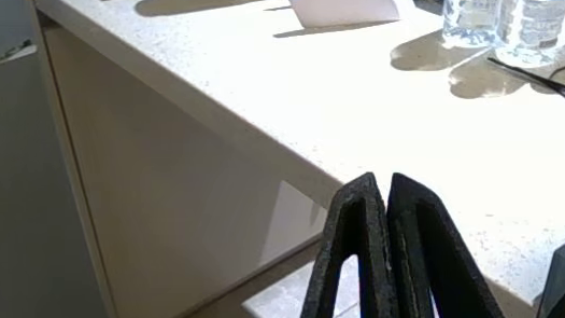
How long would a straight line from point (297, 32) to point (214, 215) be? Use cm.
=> 65 cm
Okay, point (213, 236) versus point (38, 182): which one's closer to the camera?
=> Point (38, 182)
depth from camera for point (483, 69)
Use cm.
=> 74 cm
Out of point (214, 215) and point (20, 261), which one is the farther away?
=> Point (214, 215)
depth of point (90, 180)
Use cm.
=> 117 cm
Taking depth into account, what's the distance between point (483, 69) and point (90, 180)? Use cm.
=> 69 cm
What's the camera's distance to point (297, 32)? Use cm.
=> 82 cm
